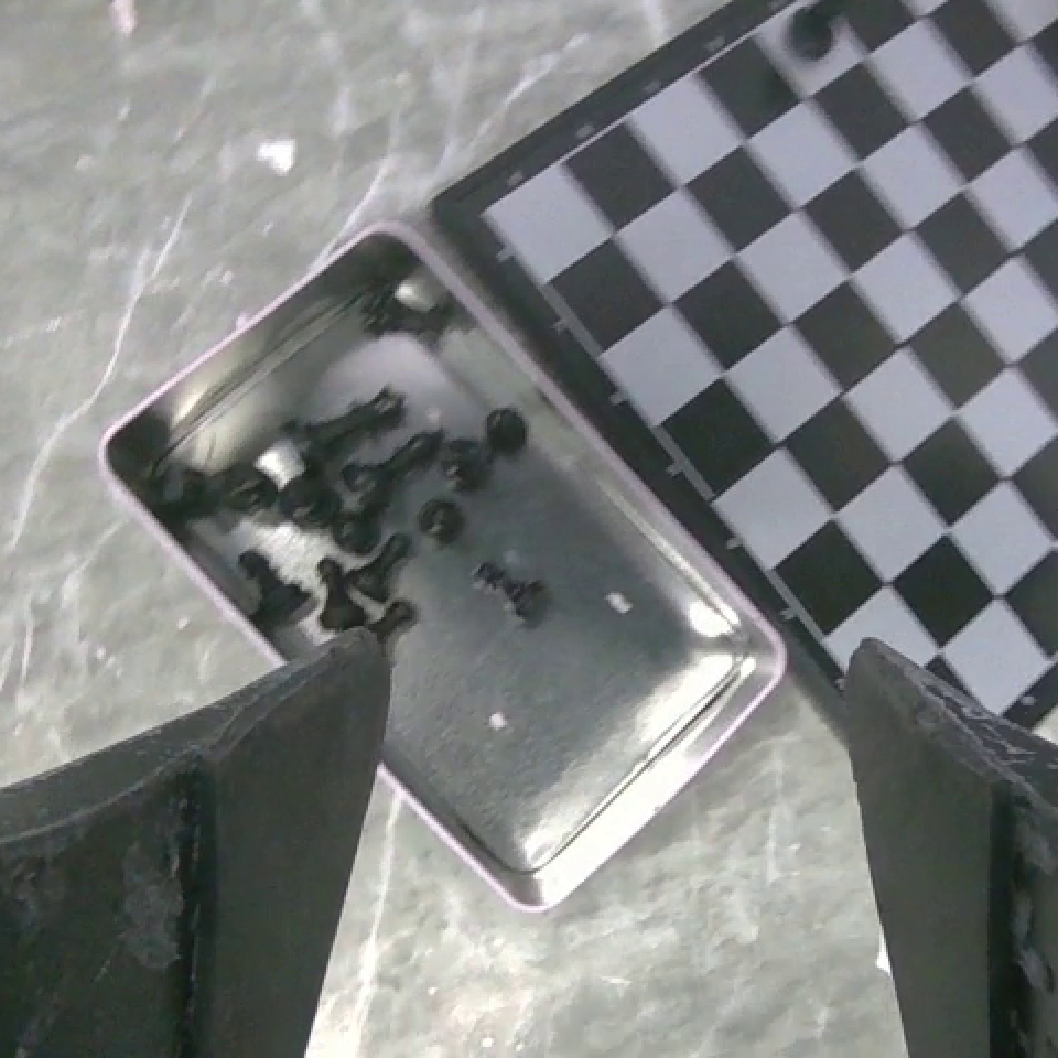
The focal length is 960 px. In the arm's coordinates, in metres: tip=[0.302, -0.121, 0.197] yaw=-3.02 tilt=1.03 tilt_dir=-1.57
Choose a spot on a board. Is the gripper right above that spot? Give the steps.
Board: at (924, 318)
Spot straight below the gripper: (525, 654)
Error right in the picture ≈ 0.145 m
Error up in the picture ≈ 0.129 m
Picture right, in the arm's axes = (cos(yaw), sin(yaw)) = (cos(-3.02), sin(-3.02)) = (-0.993, -0.121)
Picture up, in the arm's axes = (-sin(yaw), cos(yaw)) = (0.121, -0.993)
Move = error right × picture right + error up × picture up = 0.145 × (-0.993, -0.121) + 0.129 × (0.121, -0.993) = (-0.128, -0.146) m
Target = tip + move = (0.302, -0.121) + (-0.128, -0.146) = (0.174, -0.267) m
Distance to move = √((-0.128)² + (-0.146)²) = 0.194 m
Lined up (within 0.02 m)? 0.194 ≥ 0.02, so no
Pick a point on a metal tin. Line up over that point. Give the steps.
Metal tin: at (560, 717)
Spot straight below the gripper: (525, 654)
Error right in the picture ≈ 0.014 m
Error up in the picture ≈ -0.021 m
Picture right, in the arm's axes = (cos(yaw), sin(yaw)) = (cos(-3.02), sin(-3.02)) = (-0.993, -0.121)
Picture up, in the arm's axes = (-sin(yaw), cos(yaw)) = (0.121, -0.993)
Move = error right × picture right + error up × picture up = 0.014 × (-0.993, -0.121) + (-0.021) × (0.121, -0.993) = (-0.016, 0.019) m
Target = tip + move = (0.302, -0.121) + (-0.016, 0.019) = (0.286, -0.102) m
Distance to move = √((-0.016)² + 0.019²) = 0.025 m
Lined up before the move (within 0.02 m)? 0.025 ≥ 0.02, so no
